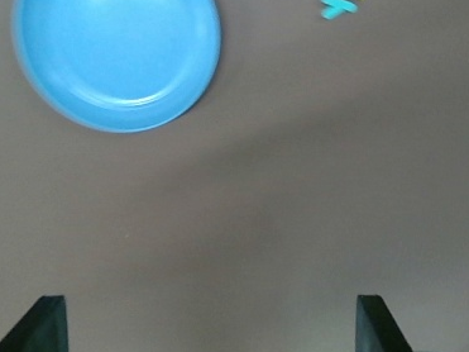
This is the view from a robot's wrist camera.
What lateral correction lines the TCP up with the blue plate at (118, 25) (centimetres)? left: 11.7 centimetres
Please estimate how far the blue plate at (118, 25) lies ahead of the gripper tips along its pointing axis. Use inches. 13.4 inches
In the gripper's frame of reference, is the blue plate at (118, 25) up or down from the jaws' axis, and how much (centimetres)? up: 12.8 centimetres
